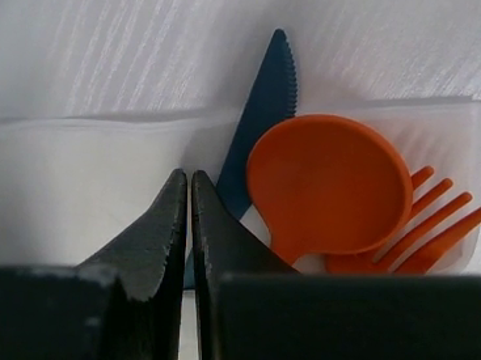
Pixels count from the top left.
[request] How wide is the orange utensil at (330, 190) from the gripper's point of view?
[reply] 4.0 cm
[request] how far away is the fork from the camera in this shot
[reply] 13.3 cm
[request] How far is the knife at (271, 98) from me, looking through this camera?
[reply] 13.4 cm
